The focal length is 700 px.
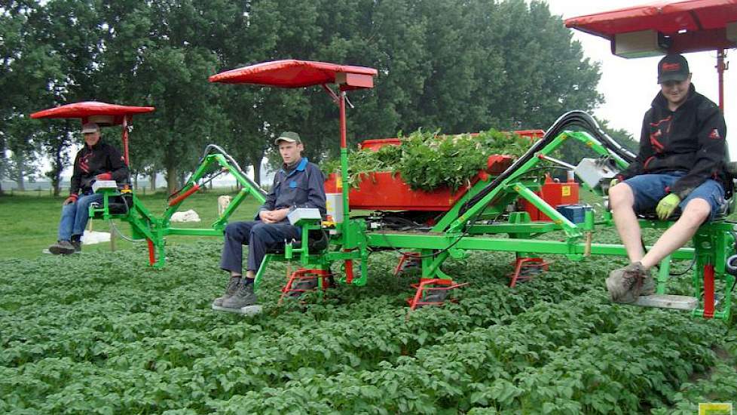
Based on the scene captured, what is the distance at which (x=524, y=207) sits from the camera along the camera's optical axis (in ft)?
30.4

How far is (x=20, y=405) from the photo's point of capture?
14.5 ft

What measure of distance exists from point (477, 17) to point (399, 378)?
4526 cm

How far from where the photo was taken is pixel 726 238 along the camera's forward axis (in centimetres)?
520

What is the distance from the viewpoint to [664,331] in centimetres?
586

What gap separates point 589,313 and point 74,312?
5077 millimetres

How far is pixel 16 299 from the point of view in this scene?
7.86 meters

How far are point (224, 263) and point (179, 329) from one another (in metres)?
0.83

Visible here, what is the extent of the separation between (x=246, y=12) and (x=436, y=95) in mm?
13339

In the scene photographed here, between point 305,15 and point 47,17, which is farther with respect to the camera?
point 305,15

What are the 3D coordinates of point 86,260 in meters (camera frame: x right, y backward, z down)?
(-4.63, -11.50, 0.87)

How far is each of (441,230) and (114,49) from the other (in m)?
25.4

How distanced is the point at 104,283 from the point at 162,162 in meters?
28.5

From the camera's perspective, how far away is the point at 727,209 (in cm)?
524

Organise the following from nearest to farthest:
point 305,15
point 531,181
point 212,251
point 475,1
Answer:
point 531,181 < point 212,251 < point 305,15 < point 475,1

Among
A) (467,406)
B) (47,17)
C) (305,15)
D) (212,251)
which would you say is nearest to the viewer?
(467,406)

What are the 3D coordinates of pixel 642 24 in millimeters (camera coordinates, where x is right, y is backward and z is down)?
(2060, -5270, -1374)

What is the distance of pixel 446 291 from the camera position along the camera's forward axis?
7422mm

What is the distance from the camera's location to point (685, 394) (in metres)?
4.52

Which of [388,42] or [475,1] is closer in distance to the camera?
[388,42]

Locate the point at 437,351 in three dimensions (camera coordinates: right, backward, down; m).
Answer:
(0.50, -5.12, 1.05)

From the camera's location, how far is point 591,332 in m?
6.40
